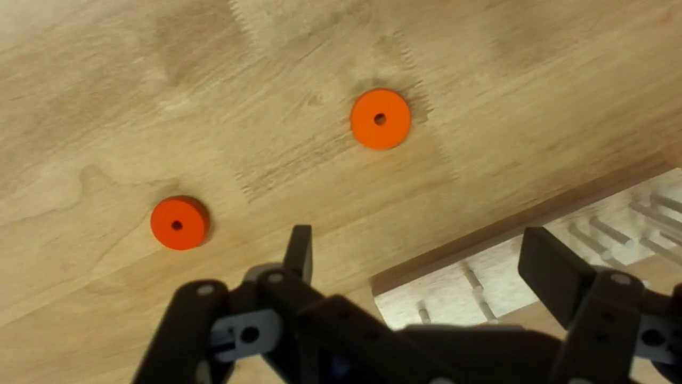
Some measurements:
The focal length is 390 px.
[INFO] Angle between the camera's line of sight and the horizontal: 74°
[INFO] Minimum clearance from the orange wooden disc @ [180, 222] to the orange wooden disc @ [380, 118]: 10.8 cm
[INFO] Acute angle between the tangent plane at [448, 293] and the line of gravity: 89°
